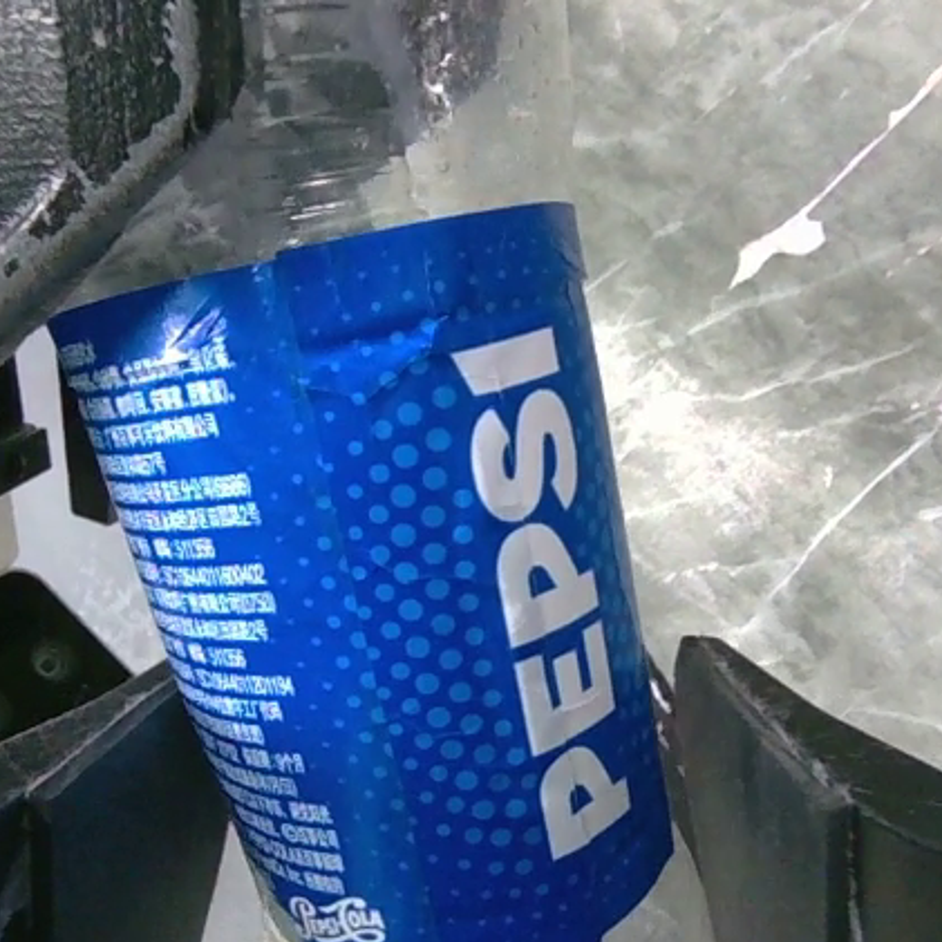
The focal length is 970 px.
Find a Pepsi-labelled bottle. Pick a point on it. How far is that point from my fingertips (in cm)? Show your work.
Where the fingertips would meet: pixel (467, 655), depth ≈ 14.9 cm
Pepsi-labelled bottle: pixel (338, 392), depth ≈ 8.6 cm
Ahead = object depth − fingertip depth = 8.6 − 14.9 = -6.3 cm
Right of the fingertips ≈ -0.9 cm
Down from the fingertips ≈ -3.1 cm
Total distance = √(ahead² + right² + down²) = √((-6.3)² + (-0.9)² + (-3.1)²) = 7.1 cm
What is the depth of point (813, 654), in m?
0.307
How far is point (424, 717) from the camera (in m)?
0.095
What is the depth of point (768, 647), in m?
0.317
